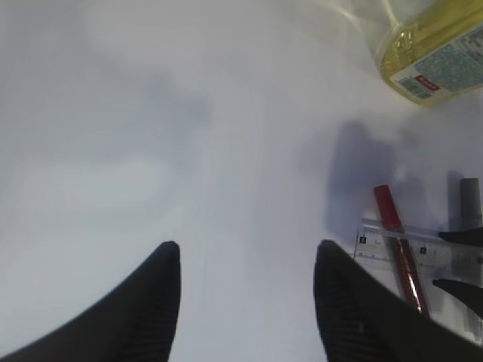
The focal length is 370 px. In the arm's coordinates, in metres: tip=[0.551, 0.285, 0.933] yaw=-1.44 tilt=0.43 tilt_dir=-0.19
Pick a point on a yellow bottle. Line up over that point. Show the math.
Yellow bottle: pixel (434, 53)
Where the gripper would land: (214, 218)
Gap right in the image ~ 0.137 m
Gap up in the image ~ 0.113 m
Image right, in the arm's axes = (cos(yaw), sin(yaw)) = (cos(-1.44), sin(-1.44)) = (0.130, -0.991)
Image up, in the arm's axes = (-sin(yaw), cos(yaw)) = (0.991, 0.130)
Move = gap right * image right + gap up * image up = 0.137 * (0.130, -0.991) + 0.113 * (0.991, 0.130) = (0.130, -0.121) m
Goal = tip + move = (0.551, 0.285) + (0.130, -0.121) = (0.681, 0.164) m
Distance to move = sqrt(0.130**2 + (-0.121)**2) = 0.178 m
Lined up to begin with (within 0.02 m)? 0.178 >= 0.02, so no
